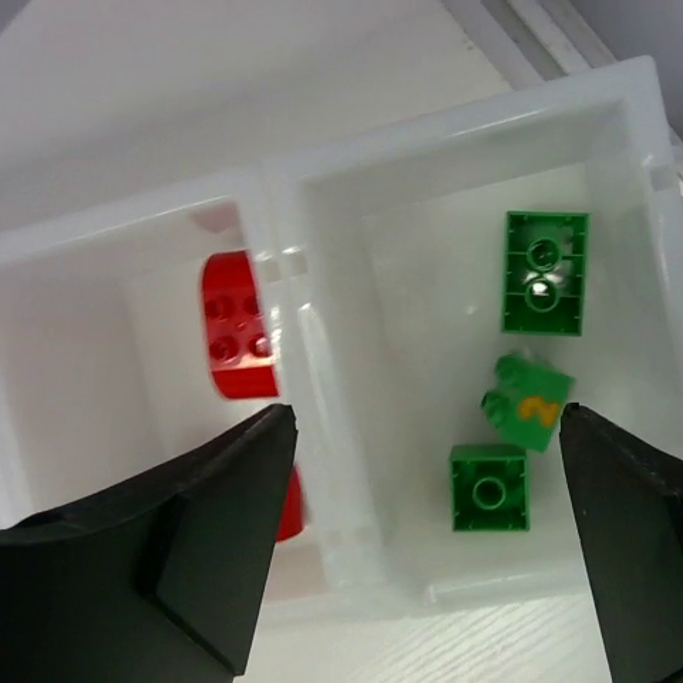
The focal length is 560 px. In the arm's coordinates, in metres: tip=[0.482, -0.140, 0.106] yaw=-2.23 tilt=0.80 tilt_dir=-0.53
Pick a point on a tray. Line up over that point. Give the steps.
Tray: at (458, 143)
Spot straight below the gripper: (457, 371)
Error right in the image ≈ 0.006 m
Error up in the image ≈ 0.078 m
Image right, in the arm's axes = (cos(yaw), sin(yaw)) = (cos(-2.23), sin(-2.23)) = (-0.612, -0.790)
Image up, in the arm's axes = (-sin(yaw), cos(yaw)) = (0.790, -0.612)
Move = error right * image right + error up * image up = 0.006 * (-0.612, -0.790) + 0.078 * (0.790, -0.612) = (0.058, -0.052) m
Target = tip + move = (0.482, -0.140) + (0.058, -0.052) = (0.540, -0.192) m
Distance to move = sqrt(0.058^2 + (-0.052)^2) = 0.078 m
Lined up already (within 0.02 m)? 0.078 >= 0.02, so no
